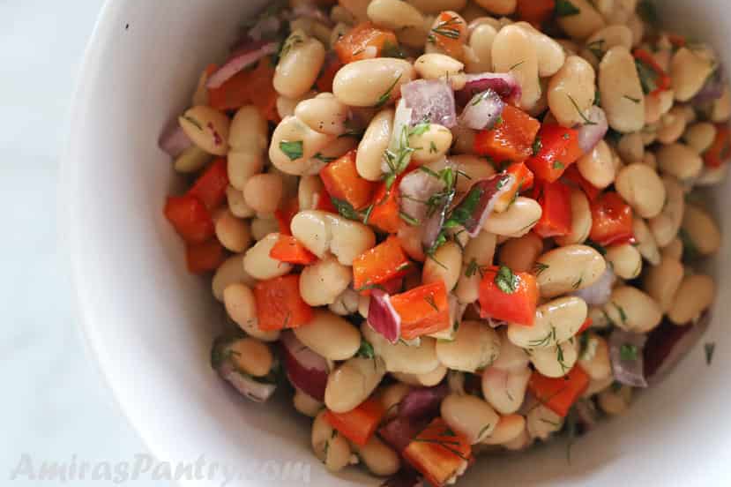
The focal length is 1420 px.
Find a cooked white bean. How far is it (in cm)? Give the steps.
Position in the image: (621, 92)
Endpoints: (614, 47), (629, 131)
Size in pixels = √((629 − 614)² + (131 − 47)²) = 85 px
Actual size ≈ 1.9 cm
Distance = focal length × actual size ÷ size in pixels = 1420 × 1.9 ÷ 85 = 31.7 cm
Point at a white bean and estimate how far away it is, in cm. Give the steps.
Position in the image: (551, 323)
Endpoints: (512, 342), (587, 306)
Size in pixels = √((587 − 512)² + (342 − 306)²) = 83 px
Actual size ≈ 1.8 cm
Distance = focal length × actual size ÷ size in pixels = 1420 × 1.8 ÷ 83 = 30.8 cm
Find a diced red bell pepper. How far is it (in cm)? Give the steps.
Position in the image: (559, 389)
Endpoints: (533, 394), (589, 381)
Size in pixels = √((589 − 533)² + (394 − 381)²) = 57 px
Actual size ≈ 1.3 cm
Distance = focal length × actual size ÷ size in pixels = 1420 × 1.3 ÷ 57 = 32.4 cm
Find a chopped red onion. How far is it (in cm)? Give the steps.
Position in the image: (240, 62)
Endpoints: (205, 85), (273, 41)
Size in pixels = √((273 − 205)² + (85 − 41)²) = 81 px
Actual size ≈ 1.8 cm
Distance = focal length × actual size ÷ size in pixels = 1420 × 1.8 ÷ 81 = 31.6 cm
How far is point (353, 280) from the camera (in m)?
0.305
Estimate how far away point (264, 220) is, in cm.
31.6
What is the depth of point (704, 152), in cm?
33.9
